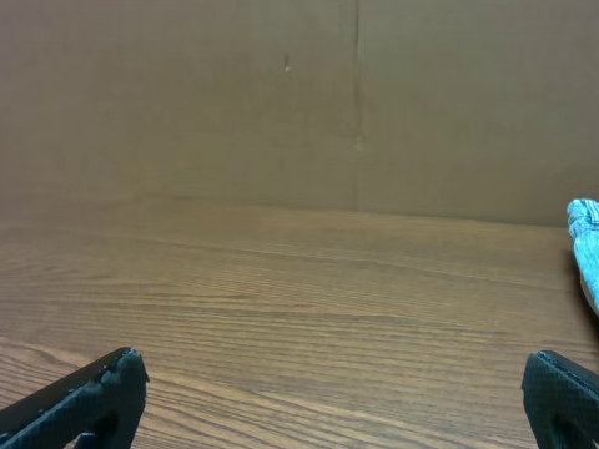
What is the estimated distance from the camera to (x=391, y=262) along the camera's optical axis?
0.494m

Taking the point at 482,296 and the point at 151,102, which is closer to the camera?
the point at 482,296

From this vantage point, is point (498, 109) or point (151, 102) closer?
point (498, 109)

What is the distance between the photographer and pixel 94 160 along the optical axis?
76.3 cm

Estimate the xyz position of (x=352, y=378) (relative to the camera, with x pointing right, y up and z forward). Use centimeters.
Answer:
(4.4, -12.8, 33.3)

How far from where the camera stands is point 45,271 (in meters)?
0.530

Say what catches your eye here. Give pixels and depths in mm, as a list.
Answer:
- brown cardboard wall (350, 100): 564 mm

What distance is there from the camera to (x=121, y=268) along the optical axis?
20.63 inches

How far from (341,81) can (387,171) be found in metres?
0.145

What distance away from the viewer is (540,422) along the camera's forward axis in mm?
84

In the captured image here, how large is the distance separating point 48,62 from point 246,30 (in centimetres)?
36.0

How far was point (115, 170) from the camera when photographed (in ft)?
2.491

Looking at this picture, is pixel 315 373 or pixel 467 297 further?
pixel 467 297

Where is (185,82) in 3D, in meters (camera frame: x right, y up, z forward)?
(-0.172, 0.216, 0.630)

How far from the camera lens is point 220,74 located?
605 mm

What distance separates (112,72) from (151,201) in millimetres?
214

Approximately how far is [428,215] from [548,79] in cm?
24.1

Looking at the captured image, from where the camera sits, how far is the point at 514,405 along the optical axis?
293mm
